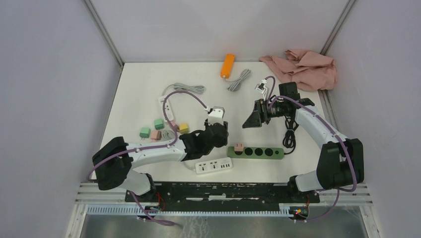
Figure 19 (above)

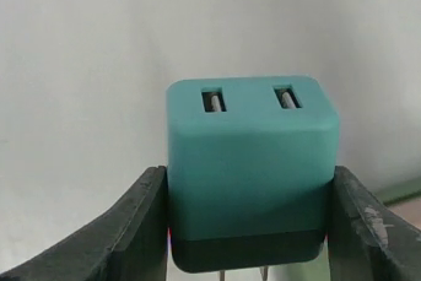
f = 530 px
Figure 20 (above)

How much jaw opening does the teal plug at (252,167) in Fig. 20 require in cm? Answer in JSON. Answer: {"result_cm": 4}
